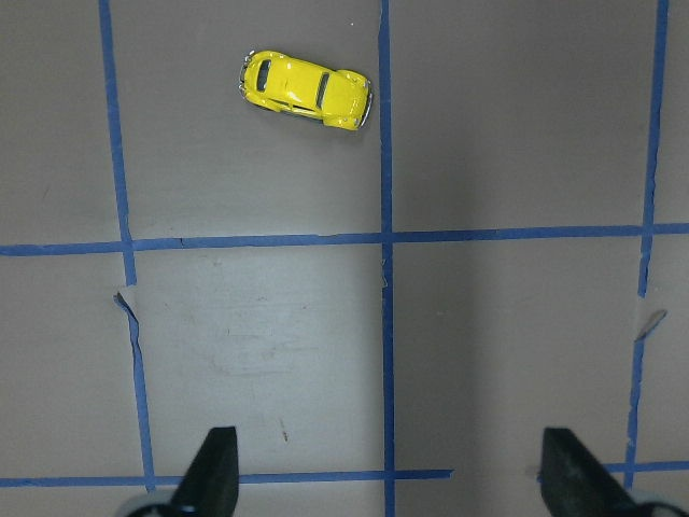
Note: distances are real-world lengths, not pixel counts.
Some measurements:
Euclidean the spot at pixel (295, 187)–the spot at pixel (315, 273)	8.1 cm
depth at the spot at pixel (315, 273)	46.7 cm
deeper of the spot at pixel (545, 488) and the spot at pixel (646, 240)	The spot at pixel (646, 240)
measured distance the spot at pixel (646, 240) to the spot at pixel (117, 386)	52.1 cm
the spot at pixel (117, 386) camera distance	48.5 cm
the spot at pixel (449, 326) depth (from camera)	47.6 cm
true distance the spot at pixel (633, 242) to the spot at pixel (449, 326)	18.7 cm
